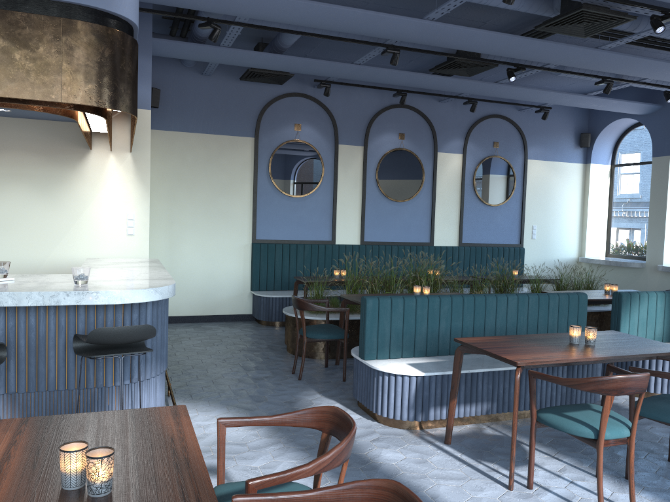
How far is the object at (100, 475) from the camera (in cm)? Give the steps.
Endpoints: (99, 447), (99, 497)
Real size ~ 14.4 cm
Size in the image = 497 - 447 = 50 px
Focal length ~ 580 px
Distance from the camera = focal length * real size / size in the image = 580 * 14.4 / 50 = 167.0 cm
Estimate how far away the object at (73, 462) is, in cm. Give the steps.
Endpoints: (74, 441), (71, 490)
Real size ~ 14.4 cm
Size in the image = sqrt((74 - 71)**2 + (490 - 441)**2) = 49 px
Distance from the camera = focal length * real size / size in the image = 580 * 14.4 / 49 = 170.4 cm
